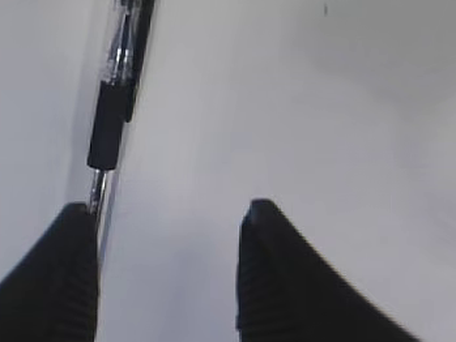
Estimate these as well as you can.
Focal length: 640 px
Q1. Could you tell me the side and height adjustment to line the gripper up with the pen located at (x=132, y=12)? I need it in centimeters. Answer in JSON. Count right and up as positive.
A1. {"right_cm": -0.9, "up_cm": 0.8}

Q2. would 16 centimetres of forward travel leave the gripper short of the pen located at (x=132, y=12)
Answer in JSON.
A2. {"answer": false}

